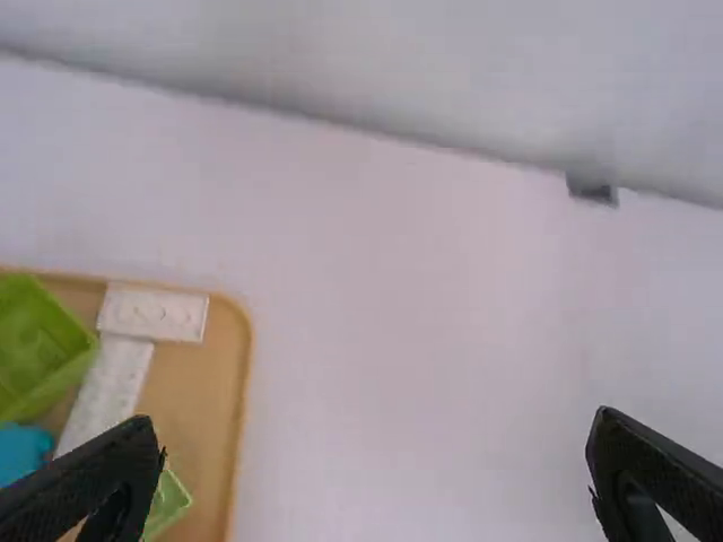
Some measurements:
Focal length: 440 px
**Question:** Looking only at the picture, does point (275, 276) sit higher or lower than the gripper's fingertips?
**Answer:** higher

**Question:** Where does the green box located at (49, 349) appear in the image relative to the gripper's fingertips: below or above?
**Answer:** above

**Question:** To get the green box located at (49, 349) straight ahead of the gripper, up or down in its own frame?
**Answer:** down

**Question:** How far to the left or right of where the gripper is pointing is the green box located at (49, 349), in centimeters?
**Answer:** left 18.9 centimeters

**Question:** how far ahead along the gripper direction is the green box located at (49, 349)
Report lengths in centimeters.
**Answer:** 14.1 centimeters

